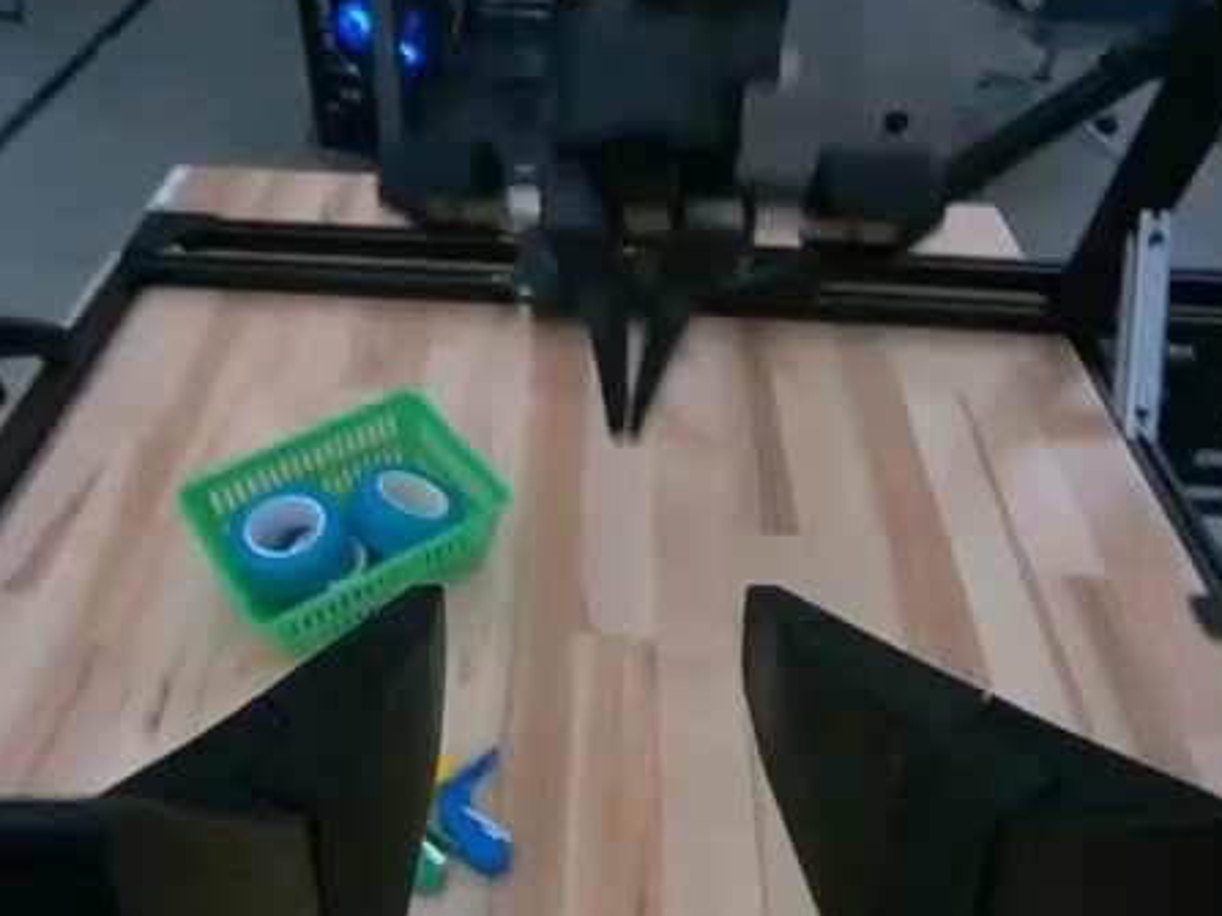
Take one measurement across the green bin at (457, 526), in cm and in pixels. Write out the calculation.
Actual size ~ 15.0 cm
Opposite edges: (225, 580), (473, 451)
Apparent size = sqrt((473 - 225)**2 + (580 - 451)**2) = 280 px
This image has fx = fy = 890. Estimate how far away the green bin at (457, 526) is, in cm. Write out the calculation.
Depth = focal length * actual size / apparent size = 890 * 15.0 / 280 = 47.7 cm
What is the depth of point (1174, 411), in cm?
69.9
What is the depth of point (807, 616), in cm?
9.6
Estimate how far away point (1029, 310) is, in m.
0.667
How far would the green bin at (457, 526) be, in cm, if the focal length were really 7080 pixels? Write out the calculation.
Depth = focal length * actual size / apparent size = 7080 * 15.0 / 280 = 379.3 cm
